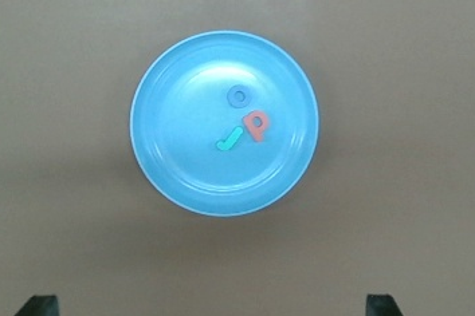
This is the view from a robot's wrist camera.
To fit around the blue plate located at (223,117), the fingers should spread 8in.
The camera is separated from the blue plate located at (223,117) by 22in.
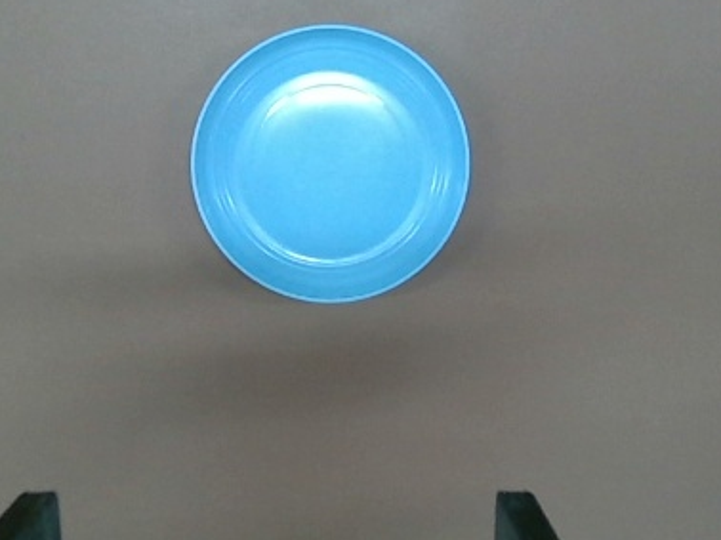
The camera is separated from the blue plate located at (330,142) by 21in.
